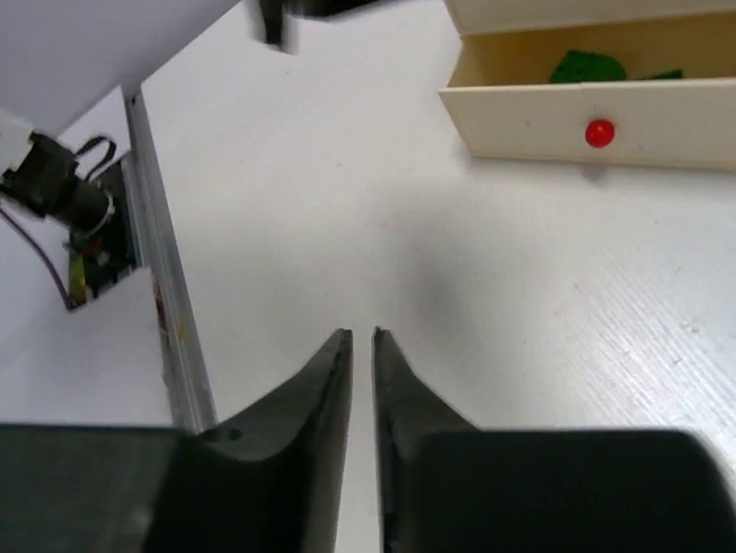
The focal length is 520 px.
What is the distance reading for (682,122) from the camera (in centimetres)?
31.3

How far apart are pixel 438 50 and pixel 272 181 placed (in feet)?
0.723

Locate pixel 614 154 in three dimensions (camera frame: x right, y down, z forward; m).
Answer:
(0.178, -0.088, 0.365)

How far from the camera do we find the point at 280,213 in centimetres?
52.5

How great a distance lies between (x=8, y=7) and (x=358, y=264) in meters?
0.683

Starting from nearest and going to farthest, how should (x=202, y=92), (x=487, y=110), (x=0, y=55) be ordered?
(x=487, y=110) < (x=202, y=92) < (x=0, y=55)

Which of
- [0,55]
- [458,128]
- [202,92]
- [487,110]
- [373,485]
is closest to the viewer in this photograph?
[373,485]

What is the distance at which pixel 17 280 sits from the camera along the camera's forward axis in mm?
713

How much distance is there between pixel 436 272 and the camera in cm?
40.5

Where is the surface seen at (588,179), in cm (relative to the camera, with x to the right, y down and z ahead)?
(16.5, -7.3, 38.0)

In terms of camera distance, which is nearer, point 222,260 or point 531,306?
point 531,306

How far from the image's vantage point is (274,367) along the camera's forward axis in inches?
17.20

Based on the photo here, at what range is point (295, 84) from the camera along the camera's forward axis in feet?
2.033

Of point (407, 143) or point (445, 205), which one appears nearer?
point (445, 205)

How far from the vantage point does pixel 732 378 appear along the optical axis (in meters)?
0.280

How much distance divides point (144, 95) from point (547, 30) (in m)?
0.616

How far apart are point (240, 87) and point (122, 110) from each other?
24.1 centimetres

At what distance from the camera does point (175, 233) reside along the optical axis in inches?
23.45

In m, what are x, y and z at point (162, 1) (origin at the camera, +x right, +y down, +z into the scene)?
(-0.316, -0.421, 0.799)

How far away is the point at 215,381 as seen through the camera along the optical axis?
1.513 feet

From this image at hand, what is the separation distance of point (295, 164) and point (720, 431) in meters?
0.438

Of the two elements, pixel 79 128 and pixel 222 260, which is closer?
pixel 222 260

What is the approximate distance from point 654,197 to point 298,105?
400 mm
